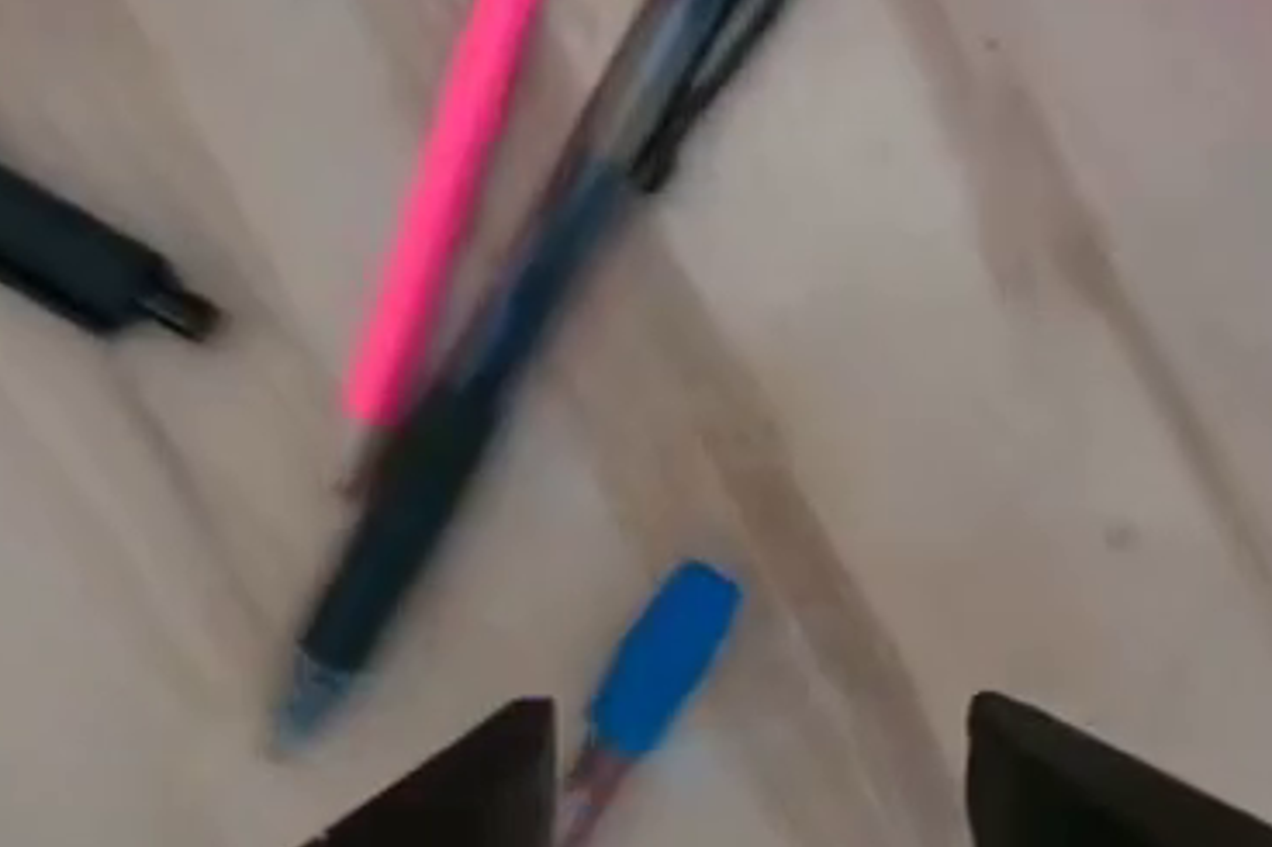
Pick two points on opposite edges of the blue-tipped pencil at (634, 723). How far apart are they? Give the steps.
True size: about 1.1 cm
Opposite edges: (591, 694), (663, 742)
Apparent size = sqrt((663 - 591)^2 + (742 - 694)^2) = 87 px
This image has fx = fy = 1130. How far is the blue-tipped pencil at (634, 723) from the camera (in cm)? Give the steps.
Depth = focal length * true size / apparent size = 1130 * 1.1 / 87 = 14.3 cm
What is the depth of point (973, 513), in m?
0.14
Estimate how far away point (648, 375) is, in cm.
13.6
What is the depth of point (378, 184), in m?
0.14
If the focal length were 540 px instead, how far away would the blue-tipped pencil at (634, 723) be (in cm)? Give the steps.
Depth = focal length * true size / apparent size = 540 * 1.1 / 87 = 6.8 cm
